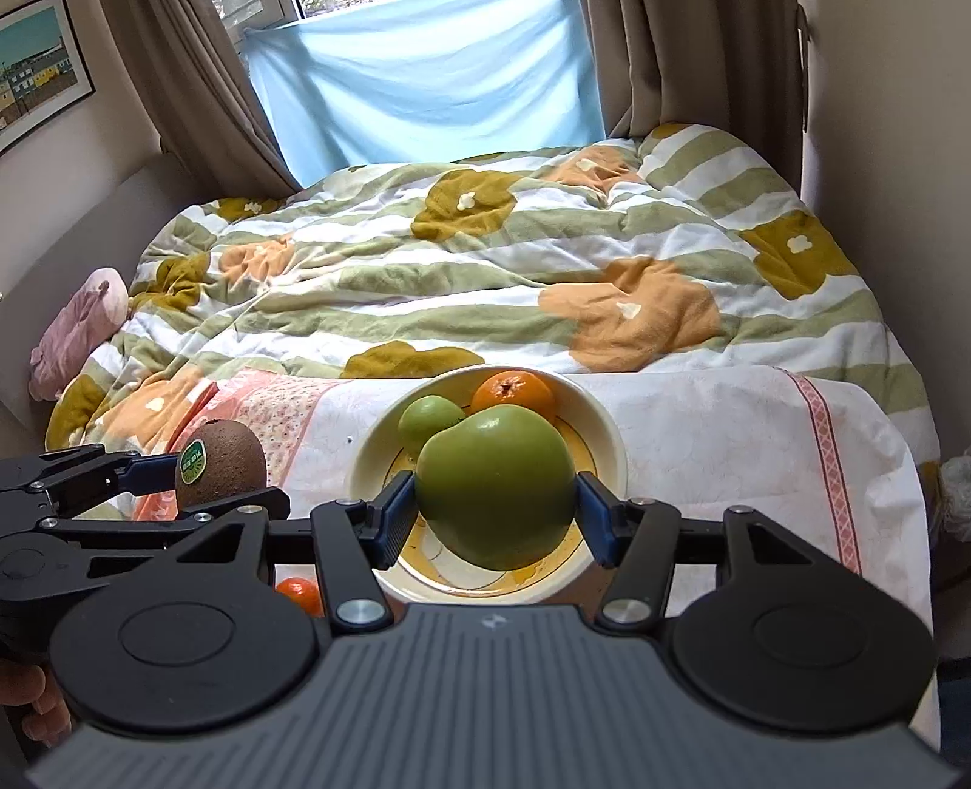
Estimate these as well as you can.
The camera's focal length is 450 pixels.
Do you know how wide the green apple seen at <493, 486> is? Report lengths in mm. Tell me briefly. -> Around 46 mm, I'd say.
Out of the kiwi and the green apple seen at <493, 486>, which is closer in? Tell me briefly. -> The green apple is nearer.
